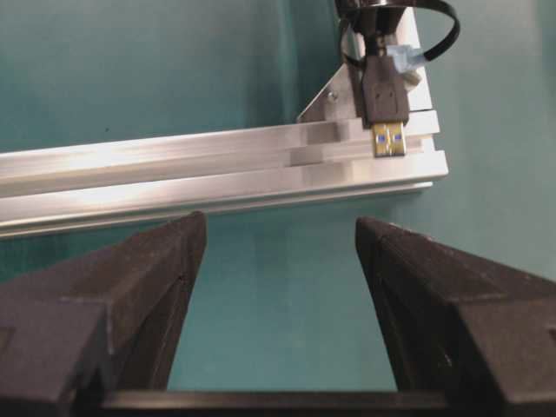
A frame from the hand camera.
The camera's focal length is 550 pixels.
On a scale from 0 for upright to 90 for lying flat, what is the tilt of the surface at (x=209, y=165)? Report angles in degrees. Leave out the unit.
47
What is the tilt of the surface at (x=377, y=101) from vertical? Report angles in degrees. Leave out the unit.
81
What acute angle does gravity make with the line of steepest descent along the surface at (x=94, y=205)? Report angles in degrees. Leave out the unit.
88
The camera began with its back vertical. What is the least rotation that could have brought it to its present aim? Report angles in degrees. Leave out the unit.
77
